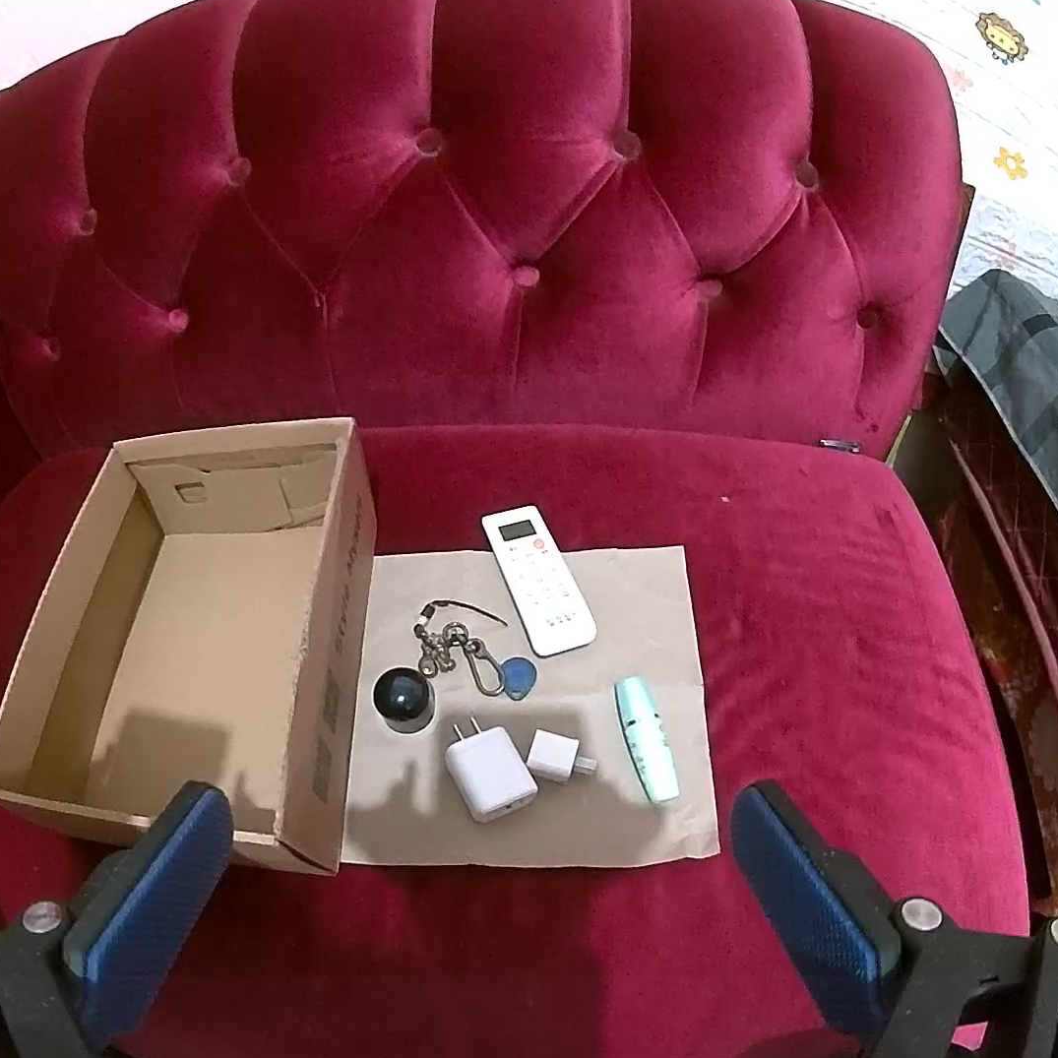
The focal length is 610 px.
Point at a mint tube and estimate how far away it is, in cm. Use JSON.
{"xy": [645, 751], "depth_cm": 38.2}
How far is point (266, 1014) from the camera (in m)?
0.30
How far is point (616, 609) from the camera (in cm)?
45.2
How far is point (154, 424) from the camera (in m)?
0.60
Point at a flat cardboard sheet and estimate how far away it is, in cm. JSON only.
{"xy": [645, 608], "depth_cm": 45.0}
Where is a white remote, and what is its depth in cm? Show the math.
Location: (539, 581)
Edges: (509, 592), (569, 567)
Size in pixels = sqrt((569 - 509)**2 + (592 - 567)**2) = 65 px
Real size ~ 4.9 cm
Depth = focal length * real size / size in pixels = 610 * 4.9 / 65 = 46.0 cm
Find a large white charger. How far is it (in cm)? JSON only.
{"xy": [486, 777], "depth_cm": 36.5}
